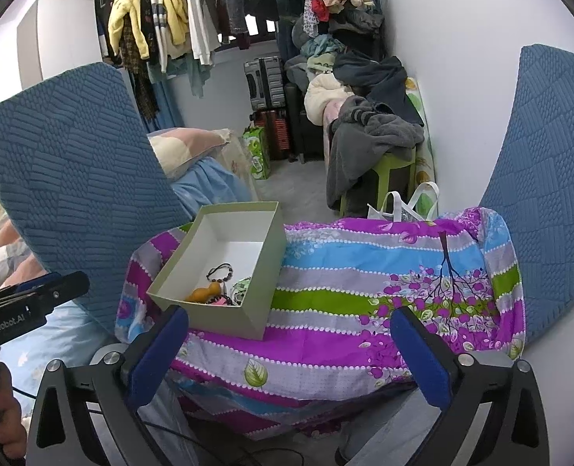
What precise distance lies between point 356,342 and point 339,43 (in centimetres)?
167.6

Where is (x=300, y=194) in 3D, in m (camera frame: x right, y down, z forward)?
(0.082, -0.241, 1.494)

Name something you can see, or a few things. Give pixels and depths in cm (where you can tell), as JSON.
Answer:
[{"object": "round green pendant", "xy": [241, 285]}, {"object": "beaded bracelet", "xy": [219, 272]}, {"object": "open pale green box", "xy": [245, 321], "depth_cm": 32.4}, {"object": "striped purple floral cloth", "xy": [367, 274], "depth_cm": 43.8}, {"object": "orange gourd-shaped charm", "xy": [202, 293], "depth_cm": 43.6}]

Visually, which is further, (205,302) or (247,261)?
(247,261)

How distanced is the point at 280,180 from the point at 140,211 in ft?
4.248

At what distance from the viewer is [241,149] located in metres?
0.979

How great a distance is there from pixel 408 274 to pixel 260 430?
0.470 metres

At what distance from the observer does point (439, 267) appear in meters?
0.427

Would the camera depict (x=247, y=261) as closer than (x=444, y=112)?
Yes

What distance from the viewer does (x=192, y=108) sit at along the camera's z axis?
7.333ft

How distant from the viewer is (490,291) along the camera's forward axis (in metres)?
0.354

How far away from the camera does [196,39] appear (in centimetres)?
93.8

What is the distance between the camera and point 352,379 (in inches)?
11.61

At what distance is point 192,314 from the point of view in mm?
344

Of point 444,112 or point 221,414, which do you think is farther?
point 444,112

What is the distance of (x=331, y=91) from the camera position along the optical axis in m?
1.133

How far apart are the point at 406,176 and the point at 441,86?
0.421m

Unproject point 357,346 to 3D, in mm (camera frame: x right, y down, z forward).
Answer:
(109, 174, 328)
